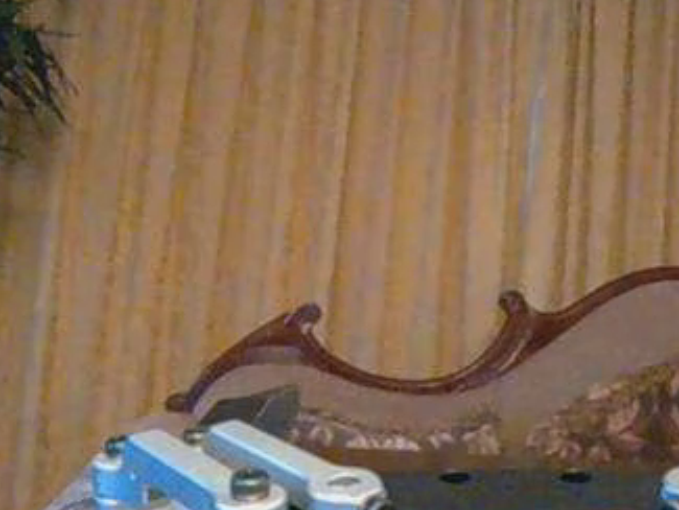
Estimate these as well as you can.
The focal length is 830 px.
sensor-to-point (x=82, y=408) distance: 9.1 ft
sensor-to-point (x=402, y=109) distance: 9.0 ft
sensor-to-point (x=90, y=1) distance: 8.9 ft
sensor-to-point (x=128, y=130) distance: 9.0 ft
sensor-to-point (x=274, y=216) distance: 9.0 ft
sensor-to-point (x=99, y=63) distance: 9.0 ft
